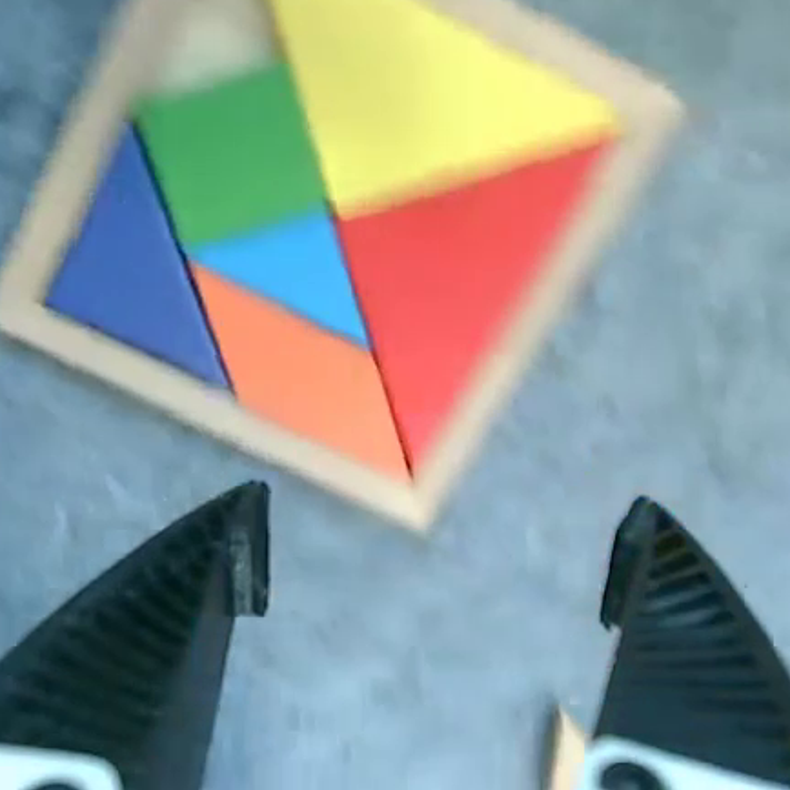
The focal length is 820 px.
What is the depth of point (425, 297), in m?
0.191
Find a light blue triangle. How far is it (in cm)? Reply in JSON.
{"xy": [281, 263], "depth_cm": 18.9}
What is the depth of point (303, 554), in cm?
21.6
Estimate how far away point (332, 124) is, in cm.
18.3
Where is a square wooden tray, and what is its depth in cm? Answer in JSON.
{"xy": [517, 355], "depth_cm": 19.6}
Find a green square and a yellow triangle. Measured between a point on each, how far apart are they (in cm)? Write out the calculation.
Green square: pixel (226, 155), depth ≈ 18.4 cm
Yellow triangle: pixel (419, 82), depth ≈ 18.1 cm
Offset across the image ≈ 4.6 cm
Depth offset = 18.4 − 18.1 = 0.3 cm
Straight-line distance = √(offset across the image² + depth offset²) = √(4.6² + 0.3²) = 4.6 cm
